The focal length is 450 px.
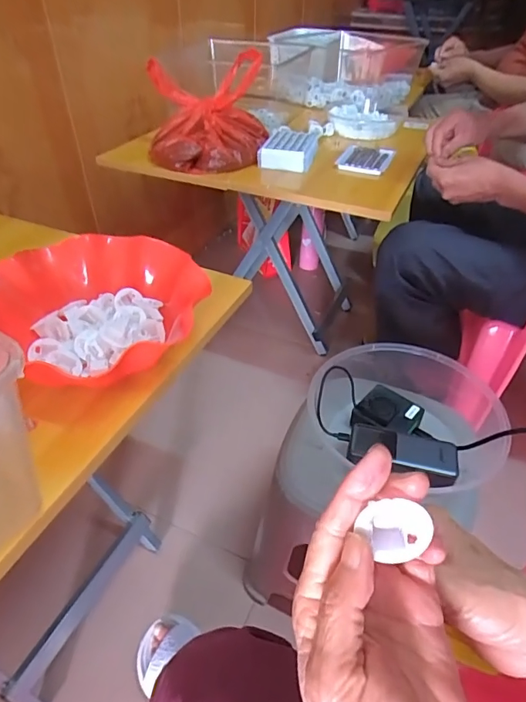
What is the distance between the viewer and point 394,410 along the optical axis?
623 mm

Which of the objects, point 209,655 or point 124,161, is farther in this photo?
point 124,161

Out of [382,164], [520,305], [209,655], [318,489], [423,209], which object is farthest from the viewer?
[423,209]

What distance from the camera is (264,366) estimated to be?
1213 mm

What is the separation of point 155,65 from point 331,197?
42.2cm

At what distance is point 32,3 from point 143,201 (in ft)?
2.206

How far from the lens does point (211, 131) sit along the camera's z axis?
86.6cm

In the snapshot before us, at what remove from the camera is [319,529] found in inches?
7.90

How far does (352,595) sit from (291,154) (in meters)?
0.825

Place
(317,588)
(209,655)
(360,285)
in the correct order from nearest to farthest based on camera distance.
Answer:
(317,588) → (209,655) → (360,285)

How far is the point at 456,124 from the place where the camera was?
81.1cm

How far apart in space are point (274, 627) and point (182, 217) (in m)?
1.405

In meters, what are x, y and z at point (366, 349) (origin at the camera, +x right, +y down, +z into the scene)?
(0.151, -0.002, 0.656)

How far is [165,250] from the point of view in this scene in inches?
20.47

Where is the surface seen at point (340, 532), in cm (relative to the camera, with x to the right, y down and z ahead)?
(3.4, 7.9, 19.6)

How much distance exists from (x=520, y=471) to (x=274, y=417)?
22.01 inches

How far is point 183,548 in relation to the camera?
842 mm

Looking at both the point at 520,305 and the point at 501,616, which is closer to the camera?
the point at 501,616

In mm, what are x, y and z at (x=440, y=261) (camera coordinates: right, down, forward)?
(288, -146, 736)

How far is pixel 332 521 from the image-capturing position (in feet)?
0.649

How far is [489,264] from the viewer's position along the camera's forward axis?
71.7 cm

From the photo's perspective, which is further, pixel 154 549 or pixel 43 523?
pixel 154 549

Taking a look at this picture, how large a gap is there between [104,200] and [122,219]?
0.314 ft
